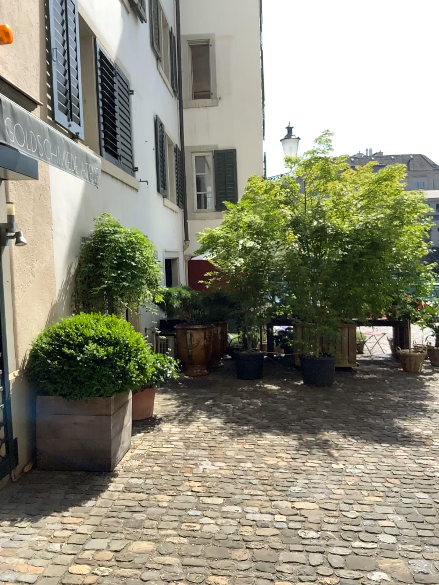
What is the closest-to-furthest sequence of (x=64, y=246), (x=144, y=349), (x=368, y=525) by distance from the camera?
(x=368, y=525), (x=144, y=349), (x=64, y=246)

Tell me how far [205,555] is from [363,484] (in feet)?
4.52

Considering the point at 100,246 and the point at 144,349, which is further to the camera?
the point at 100,246

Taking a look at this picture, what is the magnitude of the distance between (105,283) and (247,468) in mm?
2174

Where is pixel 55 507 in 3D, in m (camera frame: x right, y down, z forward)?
(-1.01, 1.32, 3.00)

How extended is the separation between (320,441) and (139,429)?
167cm

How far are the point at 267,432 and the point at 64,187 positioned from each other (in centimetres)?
297

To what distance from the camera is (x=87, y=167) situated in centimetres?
291

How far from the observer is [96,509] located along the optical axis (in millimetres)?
2969

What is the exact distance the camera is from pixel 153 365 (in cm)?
382

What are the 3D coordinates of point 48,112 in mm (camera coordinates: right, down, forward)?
(-1514, -1571, 4309)

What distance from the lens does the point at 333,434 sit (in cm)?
459

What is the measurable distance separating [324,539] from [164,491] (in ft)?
3.58

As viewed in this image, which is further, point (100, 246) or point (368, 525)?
point (100, 246)

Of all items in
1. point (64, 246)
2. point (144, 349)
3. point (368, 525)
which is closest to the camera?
point (368, 525)

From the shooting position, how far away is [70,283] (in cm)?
463

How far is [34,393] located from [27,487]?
661 millimetres

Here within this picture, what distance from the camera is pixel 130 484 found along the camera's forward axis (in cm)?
333

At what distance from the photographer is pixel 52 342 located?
359 cm

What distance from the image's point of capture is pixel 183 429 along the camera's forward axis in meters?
4.67

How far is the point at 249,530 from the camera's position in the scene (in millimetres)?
2750

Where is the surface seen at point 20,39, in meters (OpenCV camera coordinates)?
(-1.51, -1.91, 3.72)
